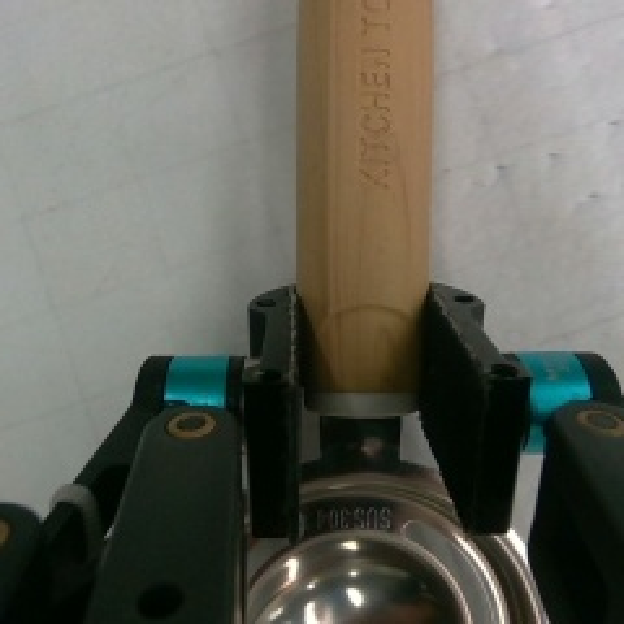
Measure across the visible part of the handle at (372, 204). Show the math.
True size: about 2.0 cm
Edge pixels: (297, 204), (430, 204)
Size in pixels = 430 - 297 = 133 px
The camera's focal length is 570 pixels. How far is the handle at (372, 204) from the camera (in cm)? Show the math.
Depth = focal length * true size / size in pixels = 570 * 2.0 / 133 = 8.6 cm
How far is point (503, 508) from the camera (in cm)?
6.9
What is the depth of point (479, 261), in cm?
11.3
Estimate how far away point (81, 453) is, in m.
0.11
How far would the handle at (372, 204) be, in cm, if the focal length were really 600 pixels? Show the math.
Depth = focal length * true size / size in pixels = 600 * 2.0 / 133 = 9.0 cm
